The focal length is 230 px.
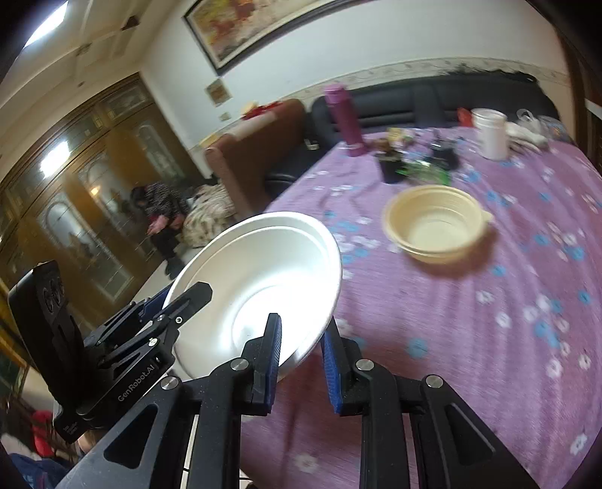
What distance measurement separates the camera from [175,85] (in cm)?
208.0

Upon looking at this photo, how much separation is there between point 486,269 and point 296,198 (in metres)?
0.422

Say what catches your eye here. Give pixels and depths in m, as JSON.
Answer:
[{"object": "purple flowered tabletop", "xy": [470, 338], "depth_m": 0.183}]

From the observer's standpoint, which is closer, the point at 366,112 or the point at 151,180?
the point at 366,112

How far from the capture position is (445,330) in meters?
0.205

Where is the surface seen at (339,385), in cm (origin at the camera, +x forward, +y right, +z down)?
(7.2, 1.5, 4.4)

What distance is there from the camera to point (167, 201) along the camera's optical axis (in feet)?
6.965

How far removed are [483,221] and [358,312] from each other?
0.202 m

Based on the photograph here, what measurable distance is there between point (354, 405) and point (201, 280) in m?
0.179

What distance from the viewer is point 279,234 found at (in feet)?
0.610

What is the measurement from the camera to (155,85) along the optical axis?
2.134 m

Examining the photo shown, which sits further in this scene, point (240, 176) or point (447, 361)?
point (240, 176)

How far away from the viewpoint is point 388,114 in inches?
48.21

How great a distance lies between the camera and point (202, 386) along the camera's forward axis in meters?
0.071

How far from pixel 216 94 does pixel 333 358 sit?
112.80 inches

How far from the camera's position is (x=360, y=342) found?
243 millimetres

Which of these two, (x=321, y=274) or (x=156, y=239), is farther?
(x=156, y=239)

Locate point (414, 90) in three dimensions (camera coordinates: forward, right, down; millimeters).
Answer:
(1028, 745, -1070)
